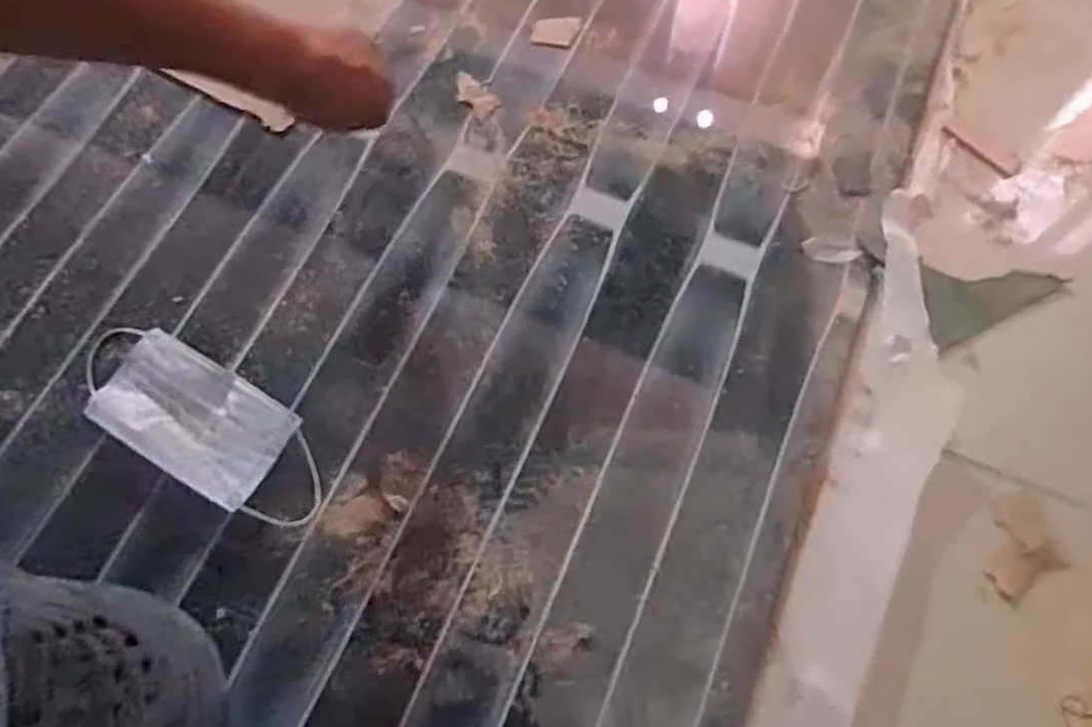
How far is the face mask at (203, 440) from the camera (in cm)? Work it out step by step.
Edges: (89, 349), (321, 504)
Actual size ≈ 23.8 cm
Size in the image = √((321 − 89)² + (504 − 349)²) = 279 px
Focal length ≈ 760 px
Depth = focal length × actual size ÷ size in the image = 760 × 23.8 ÷ 279 = 64.8 cm
